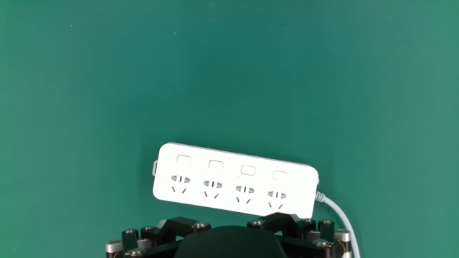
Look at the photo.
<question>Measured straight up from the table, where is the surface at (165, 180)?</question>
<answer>28 mm</answer>
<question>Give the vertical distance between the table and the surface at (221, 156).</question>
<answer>27 mm</answer>
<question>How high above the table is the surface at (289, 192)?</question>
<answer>28 mm</answer>
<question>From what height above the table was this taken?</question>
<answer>445 mm</answer>
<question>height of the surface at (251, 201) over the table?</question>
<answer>27 mm</answer>
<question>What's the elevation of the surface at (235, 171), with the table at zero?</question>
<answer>27 mm</answer>
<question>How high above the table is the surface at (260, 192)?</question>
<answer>28 mm</answer>
